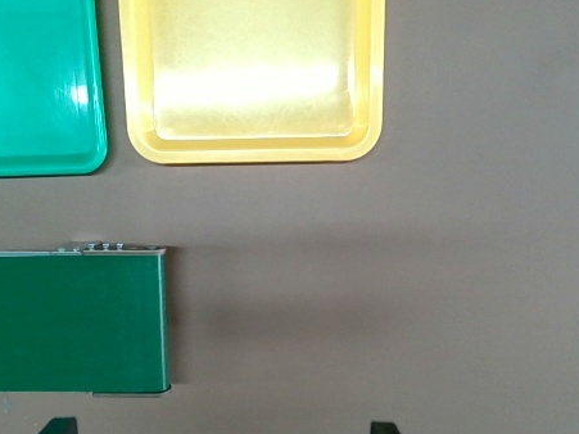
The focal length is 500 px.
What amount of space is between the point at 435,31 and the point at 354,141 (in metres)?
0.14

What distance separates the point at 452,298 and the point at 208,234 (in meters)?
0.29

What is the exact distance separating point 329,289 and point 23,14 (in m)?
0.44

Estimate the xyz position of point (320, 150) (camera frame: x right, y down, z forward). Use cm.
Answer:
(3.2, -6.9, 53.2)

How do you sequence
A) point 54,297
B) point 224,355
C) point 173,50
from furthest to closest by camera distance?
point 224,355 > point 173,50 > point 54,297

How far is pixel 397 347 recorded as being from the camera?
0.59 m

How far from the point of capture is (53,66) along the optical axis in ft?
1.73

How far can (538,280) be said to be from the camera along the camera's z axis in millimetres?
584

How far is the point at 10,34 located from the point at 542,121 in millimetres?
578

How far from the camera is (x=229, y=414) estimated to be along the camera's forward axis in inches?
23.12

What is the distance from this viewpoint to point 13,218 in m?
0.55

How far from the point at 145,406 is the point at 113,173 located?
11.08 inches

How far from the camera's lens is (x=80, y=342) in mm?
497

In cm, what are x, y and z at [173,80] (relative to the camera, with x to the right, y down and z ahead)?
(-12.4, -14.6, 53.6)

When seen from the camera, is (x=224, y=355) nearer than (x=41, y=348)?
No

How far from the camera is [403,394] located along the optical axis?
594 millimetres

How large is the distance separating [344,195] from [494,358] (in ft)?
0.88

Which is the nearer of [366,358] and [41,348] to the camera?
[41,348]

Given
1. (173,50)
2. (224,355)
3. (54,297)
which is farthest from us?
(224,355)

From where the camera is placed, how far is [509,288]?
584 millimetres

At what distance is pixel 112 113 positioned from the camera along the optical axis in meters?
0.54

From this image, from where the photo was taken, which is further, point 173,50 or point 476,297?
point 476,297

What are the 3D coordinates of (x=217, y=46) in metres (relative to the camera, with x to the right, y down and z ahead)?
(-0.077, -0.179, 0.534)
